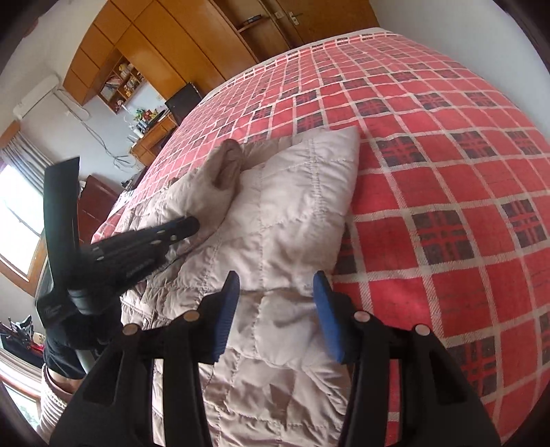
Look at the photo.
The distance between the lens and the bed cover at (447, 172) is 144 millimetres.
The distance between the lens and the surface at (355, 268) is 148 millimetres.
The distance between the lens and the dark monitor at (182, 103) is 1810 millimetres.
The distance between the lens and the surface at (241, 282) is 161 millimetres.
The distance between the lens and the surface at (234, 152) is 225 millimetres.
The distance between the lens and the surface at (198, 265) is 199 millimetres.
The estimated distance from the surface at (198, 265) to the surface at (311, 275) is 120 millimetres.
